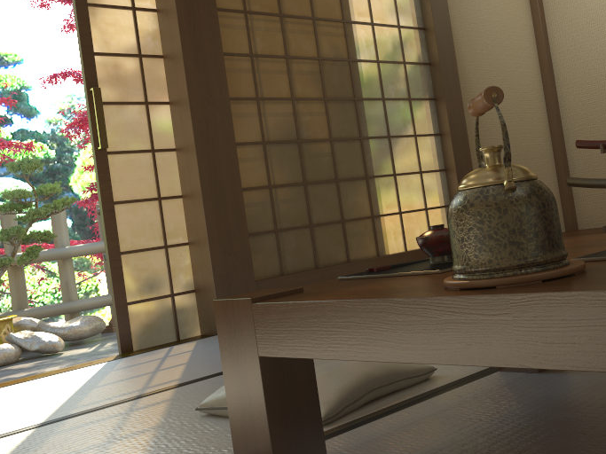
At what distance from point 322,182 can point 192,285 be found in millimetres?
1019

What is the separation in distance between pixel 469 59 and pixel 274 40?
180 cm

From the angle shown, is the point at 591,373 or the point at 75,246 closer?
the point at 591,373

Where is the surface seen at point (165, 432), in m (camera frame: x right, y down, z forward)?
(-0.35, 0.52, 2.06)

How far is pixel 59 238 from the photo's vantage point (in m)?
6.45

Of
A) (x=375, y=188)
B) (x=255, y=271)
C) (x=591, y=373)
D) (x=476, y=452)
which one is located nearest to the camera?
(x=476, y=452)

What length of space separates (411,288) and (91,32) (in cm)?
310

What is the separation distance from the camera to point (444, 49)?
538 centimetres

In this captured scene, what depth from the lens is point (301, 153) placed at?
458 cm

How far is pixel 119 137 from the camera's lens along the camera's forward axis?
399 cm

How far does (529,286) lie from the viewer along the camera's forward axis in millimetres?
1080

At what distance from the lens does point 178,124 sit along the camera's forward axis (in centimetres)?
413

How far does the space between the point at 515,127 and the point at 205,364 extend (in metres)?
3.75

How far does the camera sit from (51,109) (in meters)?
10.1

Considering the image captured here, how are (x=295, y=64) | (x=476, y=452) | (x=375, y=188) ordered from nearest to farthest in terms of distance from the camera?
(x=476, y=452)
(x=295, y=64)
(x=375, y=188)

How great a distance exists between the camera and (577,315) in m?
0.96

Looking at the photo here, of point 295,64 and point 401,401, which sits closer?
point 401,401

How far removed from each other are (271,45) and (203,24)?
52cm

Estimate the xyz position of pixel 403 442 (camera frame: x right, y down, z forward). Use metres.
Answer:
(0.21, 0.44, 1.63)

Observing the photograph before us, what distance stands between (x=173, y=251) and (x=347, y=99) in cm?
150

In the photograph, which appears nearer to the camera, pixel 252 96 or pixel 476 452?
pixel 476 452

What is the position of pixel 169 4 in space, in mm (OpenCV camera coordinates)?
(-693, -1152, 4077)

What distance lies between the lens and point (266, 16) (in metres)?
4.52
